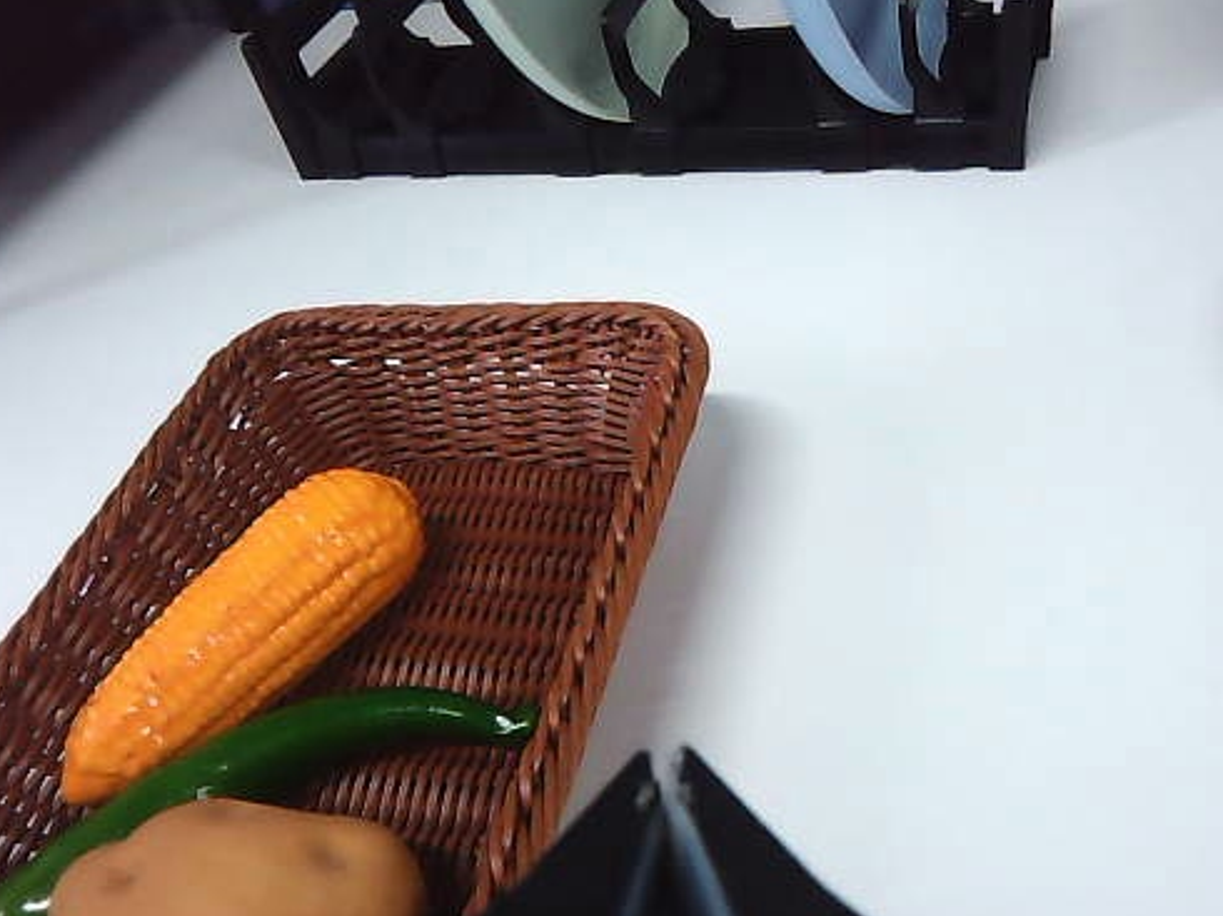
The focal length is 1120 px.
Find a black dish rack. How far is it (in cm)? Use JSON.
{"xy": [697, 141], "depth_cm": 57.5}
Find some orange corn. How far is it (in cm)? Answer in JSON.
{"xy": [250, 622], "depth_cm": 35.3}
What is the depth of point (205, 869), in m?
0.28
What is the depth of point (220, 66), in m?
0.82
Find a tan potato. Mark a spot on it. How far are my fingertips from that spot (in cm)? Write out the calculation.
Where the fingertips would meet: at (675, 833), depth ≈ 12.3 cm
Tan potato: at (230, 904), depth ≈ 26.8 cm
Ahead = object depth - fingertip depth = 26.8 - 12.3 = 14.5 cm
Right of the fingertips ≈ -10.4 cm
Down from the fingertips ≈ 5.1 cm
Straight-line distance = √(ahead² + right² + down²) = √(14.5² + (-10.4)² + 5.1²) = 18.6 cm
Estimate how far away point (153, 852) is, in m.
0.28
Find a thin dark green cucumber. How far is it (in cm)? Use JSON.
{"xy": [275, 750], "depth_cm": 33.7}
